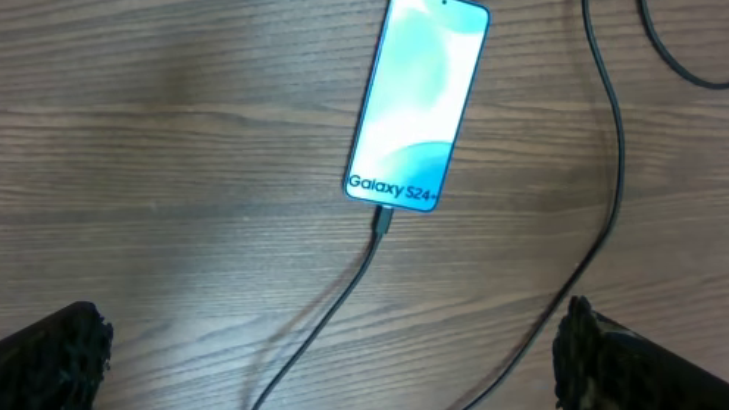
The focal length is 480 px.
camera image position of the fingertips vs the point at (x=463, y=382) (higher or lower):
Higher.
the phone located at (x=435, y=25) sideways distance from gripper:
Right by 6.9cm.
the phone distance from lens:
33.9cm.
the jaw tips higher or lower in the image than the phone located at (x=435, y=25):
Lower.
